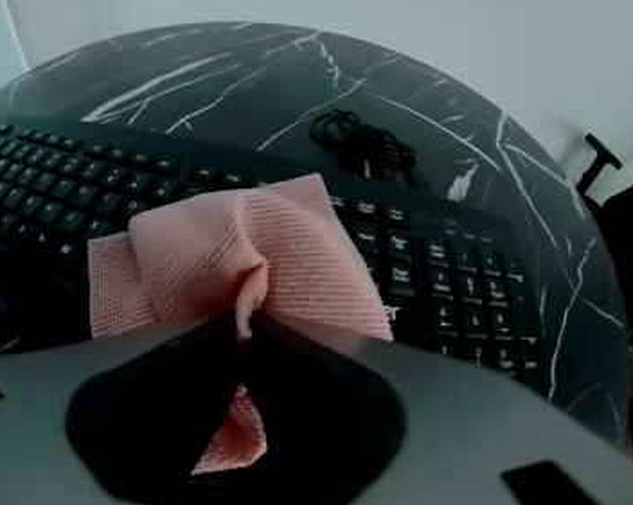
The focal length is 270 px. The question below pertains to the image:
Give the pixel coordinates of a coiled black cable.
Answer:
[369,146]

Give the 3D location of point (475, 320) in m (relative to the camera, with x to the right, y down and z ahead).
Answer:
(0.086, 0.039, 0.147)

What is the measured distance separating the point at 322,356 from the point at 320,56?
0.41 m

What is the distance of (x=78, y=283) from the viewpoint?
0.11 meters

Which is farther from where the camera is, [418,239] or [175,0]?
[175,0]

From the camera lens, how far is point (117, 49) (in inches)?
10.52

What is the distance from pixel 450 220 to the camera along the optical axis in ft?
0.59

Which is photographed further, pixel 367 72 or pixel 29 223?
pixel 367 72

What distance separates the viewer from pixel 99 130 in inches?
5.83

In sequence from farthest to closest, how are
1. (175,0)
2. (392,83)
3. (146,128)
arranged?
(175,0) → (392,83) → (146,128)

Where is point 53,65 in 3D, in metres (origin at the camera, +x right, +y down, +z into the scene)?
(-0.393, -0.265, 0.218)

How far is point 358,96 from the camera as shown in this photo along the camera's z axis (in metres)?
0.29

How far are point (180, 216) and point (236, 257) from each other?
0.116 feet

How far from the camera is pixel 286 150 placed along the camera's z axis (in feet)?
0.69

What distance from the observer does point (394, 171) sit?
8.24 inches

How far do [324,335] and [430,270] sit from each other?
0.278 feet

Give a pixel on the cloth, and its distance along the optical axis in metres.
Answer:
(232, 252), 0.117 metres

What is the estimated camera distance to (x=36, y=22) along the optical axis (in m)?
0.39

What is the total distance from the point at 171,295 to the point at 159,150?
10.3 cm
